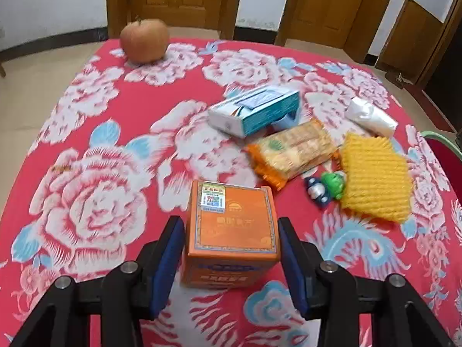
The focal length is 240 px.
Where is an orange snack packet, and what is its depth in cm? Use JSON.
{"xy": [292, 152], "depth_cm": 19.9}
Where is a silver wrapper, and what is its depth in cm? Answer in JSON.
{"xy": [362, 112], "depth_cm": 26.9}
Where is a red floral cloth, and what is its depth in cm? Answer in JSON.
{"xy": [116, 157], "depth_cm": 19.3}
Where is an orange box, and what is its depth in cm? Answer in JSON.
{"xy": [231, 228], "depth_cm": 10.5}
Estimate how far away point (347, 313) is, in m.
0.051
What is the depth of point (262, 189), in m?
0.122
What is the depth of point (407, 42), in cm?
171.9
